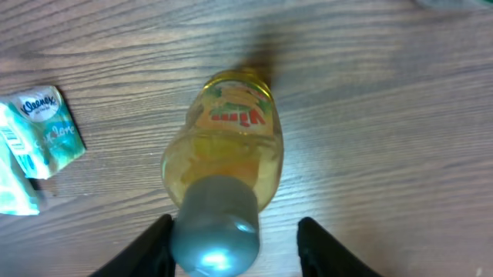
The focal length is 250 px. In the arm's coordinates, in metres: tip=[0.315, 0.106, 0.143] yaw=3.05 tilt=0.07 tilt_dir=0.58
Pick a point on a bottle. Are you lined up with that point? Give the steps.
Bottle: at (225, 150)
Where the gripper would land: (243, 228)
Offset right in the picture ~ -0.010 m
Offset up in the picture ~ 0.021 m
Picture right, in the arm's axes = (cos(yaw), sin(yaw)) = (cos(3.05), sin(3.05)) = (-0.996, 0.091)
Picture up, in the arm's axes = (-sin(yaw), cos(yaw)) = (-0.091, -0.996)
Move = offset right * picture right + offset up * picture up = -0.010 * (-0.996, 0.091) + 0.021 * (-0.091, -0.996) = (0.008, -0.022) m
Goal = tip + move = (0.315, 0.106) + (0.008, -0.022) = (0.323, 0.084) m
Length of the move = sqrt(0.008**2 + (-0.022)**2) = 0.023 m
Lined up (within 0.02 m)? 0.023 >= 0.02, so no
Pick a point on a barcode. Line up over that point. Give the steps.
Barcode: at (16, 145)
Where the gripper would land: (243, 228)
Offset right in the picture ~ -0.201 m
Offset up in the picture ~ -0.028 m, after correcting for the viewing angle (in raw pixels, the point is above the landing spot)
Picture right, in the arm's axes = (cos(yaw), sin(yaw)) = (cos(3.05), sin(3.05)) = (-0.996, 0.091)
Picture up, in the arm's axes = (-sin(yaw), cos(yaw)) = (-0.091, -0.996)
Move = offset right * picture right + offset up * picture up = -0.201 * (-0.996, 0.091) + (-0.028) * (-0.091, -0.996) = (0.203, 0.010) m
Goal = tip + move = (0.315, 0.106) + (0.203, 0.010) = (0.518, 0.116) m
Length of the move = sqrt(0.203**2 + 0.010**2) = 0.203 m
Lined up before moving (within 0.02 m)? 0.203 >= 0.02, so no
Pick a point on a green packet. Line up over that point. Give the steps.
Green packet: at (38, 130)
Where the gripper would land: (243, 228)
Offset right in the picture ~ -0.187 m
Offset up in the picture ~ -0.018 m, after correcting for the viewing angle (in raw pixels, the point is above the landing spot)
Picture right, in the arm's axes = (cos(yaw), sin(yaw)) = (cos(3.05), sin(3.05)) = (-0.996, 0.091)
Picture up, in the arm's axes = (-sin(yaw), cos(yaw)) = (-0.091, -0.996)
Move = offset right * picture right + offset up * picture up = -0.187 * (-0.996, 0.091) + (-0.018) * (-0.091, -0.996) = (0.188, 0.001) m
Goal = tip + move = (0.315, 0.106) + (0.188, 0.001) = (0.503, 0.107) m
Length of the move = sqrt(0.188**2 + 0.001**2) = 0.188 m
Lined up before moving (within 0.02 m)? 0.188 >= 0.02, so no
